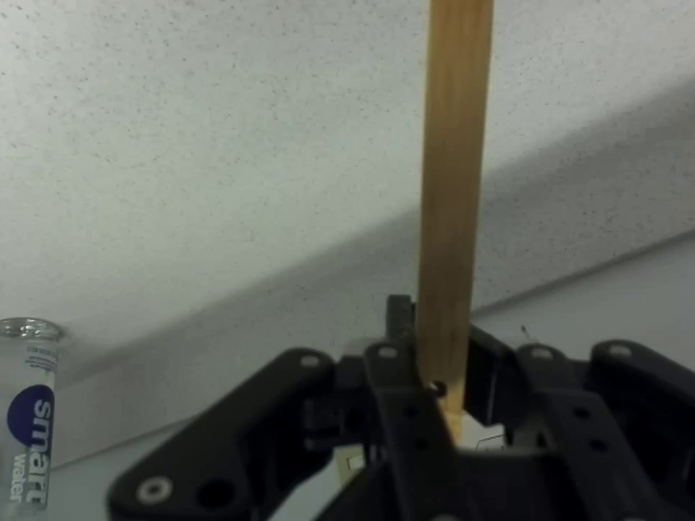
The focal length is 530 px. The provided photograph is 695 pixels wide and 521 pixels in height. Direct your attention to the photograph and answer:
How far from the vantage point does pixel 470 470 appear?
9.3cm

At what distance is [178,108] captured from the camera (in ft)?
1.15

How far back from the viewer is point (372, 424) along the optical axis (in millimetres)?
96

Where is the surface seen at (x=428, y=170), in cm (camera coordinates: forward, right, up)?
(11.9, 1.8, 2.0)

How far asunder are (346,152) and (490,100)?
0.378 ft

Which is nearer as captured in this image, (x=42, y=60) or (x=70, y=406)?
(x=42, y=60)

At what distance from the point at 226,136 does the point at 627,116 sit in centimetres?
33.1

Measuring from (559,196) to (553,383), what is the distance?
0.41 metres

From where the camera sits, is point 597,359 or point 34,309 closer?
point 597,359

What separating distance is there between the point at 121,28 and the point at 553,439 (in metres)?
0.30

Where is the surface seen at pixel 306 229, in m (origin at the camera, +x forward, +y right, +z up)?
(0.508, -0.040, 0.030)

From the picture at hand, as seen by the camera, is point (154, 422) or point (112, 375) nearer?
point (154, 422)

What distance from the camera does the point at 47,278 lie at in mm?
488

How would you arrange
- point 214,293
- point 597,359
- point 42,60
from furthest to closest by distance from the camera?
point 214,293, point 42,60, point 597,359

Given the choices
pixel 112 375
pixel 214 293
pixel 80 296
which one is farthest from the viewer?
pixel 112 375

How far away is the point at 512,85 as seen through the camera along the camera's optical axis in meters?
0.40

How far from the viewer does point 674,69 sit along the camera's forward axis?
421mm

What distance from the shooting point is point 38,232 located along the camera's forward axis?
1.406 feet

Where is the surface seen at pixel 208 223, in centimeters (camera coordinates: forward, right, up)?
(46.7, -12.5, 3.3)

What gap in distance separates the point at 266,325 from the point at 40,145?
0.30 meters

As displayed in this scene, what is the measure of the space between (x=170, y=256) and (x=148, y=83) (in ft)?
0.68

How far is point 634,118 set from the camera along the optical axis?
0.46 meters

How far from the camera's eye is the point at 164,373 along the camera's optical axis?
0.63 meters
